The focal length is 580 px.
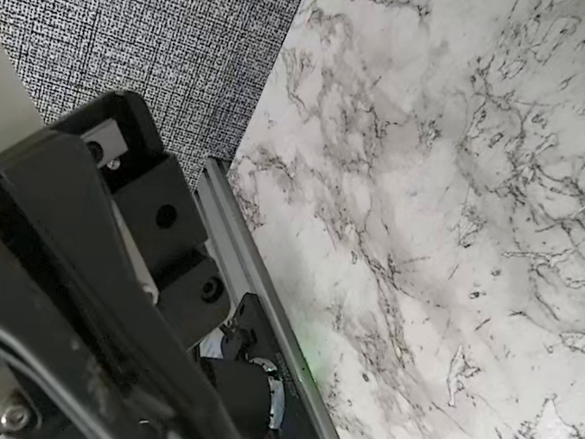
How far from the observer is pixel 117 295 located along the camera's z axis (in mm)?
96

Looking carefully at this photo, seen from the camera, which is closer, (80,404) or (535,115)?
(80,404)

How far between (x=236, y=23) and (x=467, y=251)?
1.280 feet

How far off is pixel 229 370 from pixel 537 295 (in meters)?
0.225

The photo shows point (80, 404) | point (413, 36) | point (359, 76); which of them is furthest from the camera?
point (359, 76)

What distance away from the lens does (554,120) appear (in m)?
0.316

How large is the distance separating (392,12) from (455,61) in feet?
0.282

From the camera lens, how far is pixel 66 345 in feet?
0.294

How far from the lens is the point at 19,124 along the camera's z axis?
13.9cm

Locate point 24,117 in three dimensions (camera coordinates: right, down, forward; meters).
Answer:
(-0.068, -0.024, 0.140)

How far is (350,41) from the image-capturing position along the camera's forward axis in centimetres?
48.6

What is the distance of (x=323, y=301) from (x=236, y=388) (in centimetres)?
9.1

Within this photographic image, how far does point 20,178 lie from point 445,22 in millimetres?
337

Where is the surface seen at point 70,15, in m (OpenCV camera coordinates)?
(-0.224, -0.188, 0.567)

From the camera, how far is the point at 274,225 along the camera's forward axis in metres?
0.532

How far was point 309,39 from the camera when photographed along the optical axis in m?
0.544

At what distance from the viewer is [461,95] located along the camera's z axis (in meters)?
0.373

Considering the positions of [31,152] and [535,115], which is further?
[535,115]

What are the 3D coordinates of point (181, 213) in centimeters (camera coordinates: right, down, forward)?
(-3.3, -0.1, 16.4)

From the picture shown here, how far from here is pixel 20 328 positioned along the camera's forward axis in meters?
0.092

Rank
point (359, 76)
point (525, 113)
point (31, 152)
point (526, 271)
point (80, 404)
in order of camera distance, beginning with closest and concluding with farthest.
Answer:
point (80, 404), point (31, 152), point (526, 271), point (525, 113), point (359, 76)

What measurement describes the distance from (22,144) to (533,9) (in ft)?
0.969

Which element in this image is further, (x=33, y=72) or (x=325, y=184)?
(x=33, y=72)
